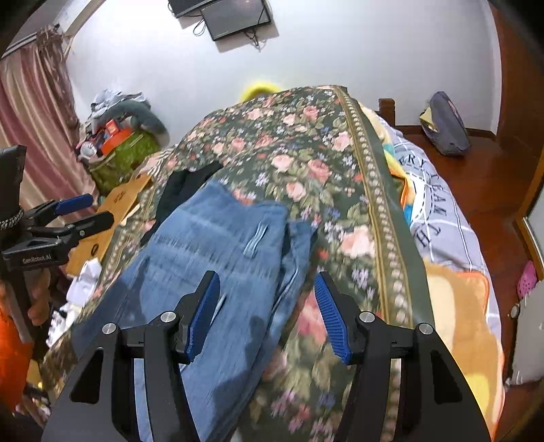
Prompt: How much more distant than point (x=291, y=261) is point (x=105, y=143)?
A: 479 mm
B: 934 mm
C: 1821 mm
Response: B

Prompt: What is the range offset of point (x=388, y=79) behind point (x=186, y=306)?
A: 1681 mm
B: 914 mm
Response: B

Prompt: What distance is point (x=328, y=207) from the camera at?
A: 144 mm
B: 335 mm
C: 220 mm
Response: B

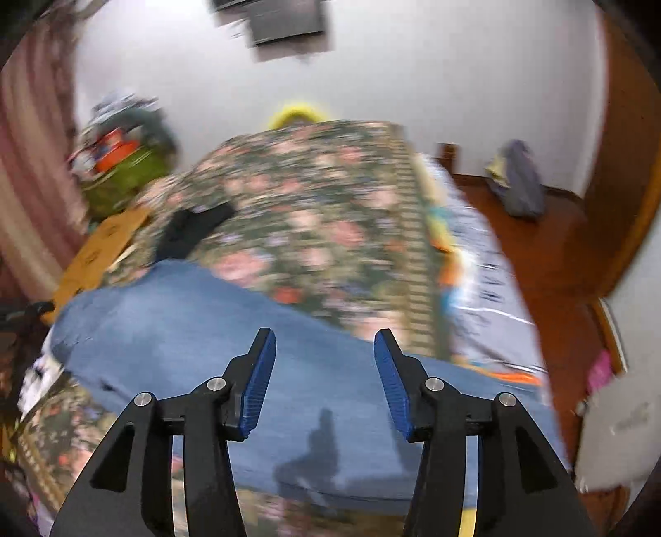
Prompt: How much more distant than point (x=408, y=383) is point (x=423, y=106)?
A: 623 mm
B: 1728 mm
C: 1038 mm
D: 374 mm
Response: C

Prompt: What is the range offset of point (x=447, y=150) behind point (x=321, y=466)?
A: 574 mm
B: 403 mm
Response: A

Prompt: What distance is point (x=257, y=449) from the camera at?
A: 165 mm
B: 98 mm
C: 58 mm
Response: A

